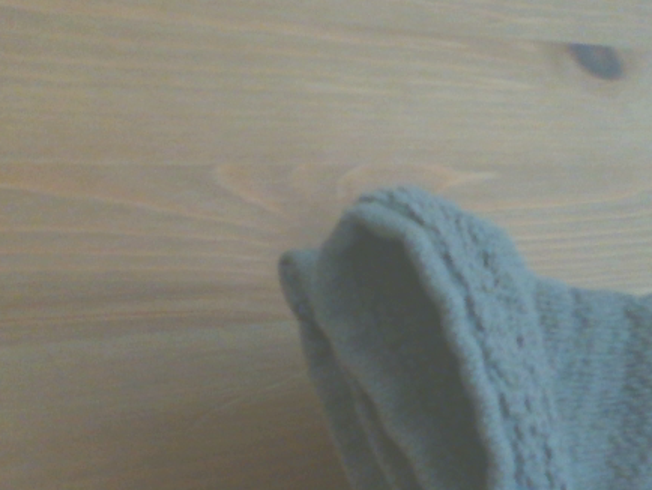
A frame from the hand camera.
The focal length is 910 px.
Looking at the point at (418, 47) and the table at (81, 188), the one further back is the point at (418, 47).
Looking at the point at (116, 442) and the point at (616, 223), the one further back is the point at (616, 223).
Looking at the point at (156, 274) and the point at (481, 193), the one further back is the point at (481, 193).
